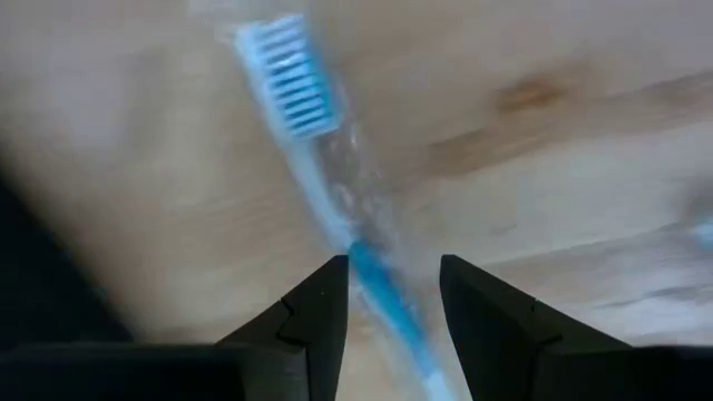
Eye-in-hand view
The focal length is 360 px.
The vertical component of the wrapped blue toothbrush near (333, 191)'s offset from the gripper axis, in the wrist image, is 0.019 m up.
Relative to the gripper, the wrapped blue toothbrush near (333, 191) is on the left.
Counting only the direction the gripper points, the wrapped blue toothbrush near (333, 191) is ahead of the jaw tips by 0.016 m.
